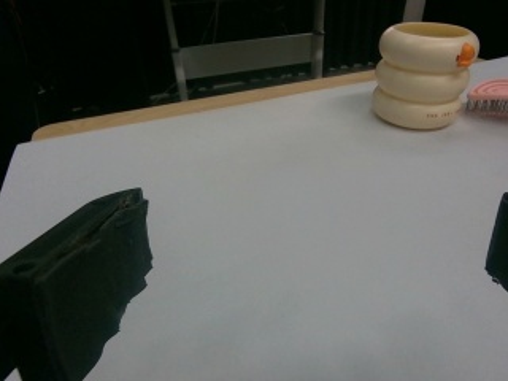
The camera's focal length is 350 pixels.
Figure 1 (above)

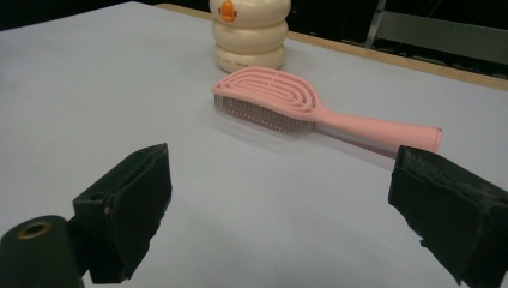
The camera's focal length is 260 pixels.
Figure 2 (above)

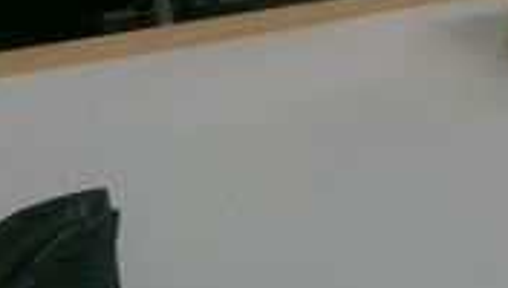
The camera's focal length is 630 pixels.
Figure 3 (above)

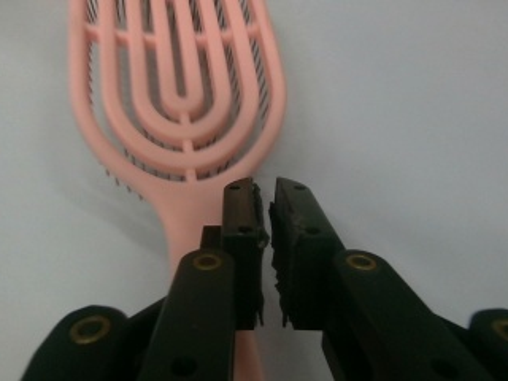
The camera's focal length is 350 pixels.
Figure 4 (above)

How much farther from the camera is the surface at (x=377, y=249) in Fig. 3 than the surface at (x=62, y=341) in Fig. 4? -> 21.0 cm.
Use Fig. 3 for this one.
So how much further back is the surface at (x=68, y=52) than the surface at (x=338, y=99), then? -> 11.6 cm.
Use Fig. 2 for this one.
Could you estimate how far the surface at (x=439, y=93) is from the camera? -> 33.4 cm.
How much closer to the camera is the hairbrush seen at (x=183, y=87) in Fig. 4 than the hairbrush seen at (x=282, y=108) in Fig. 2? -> 12.3 cm.
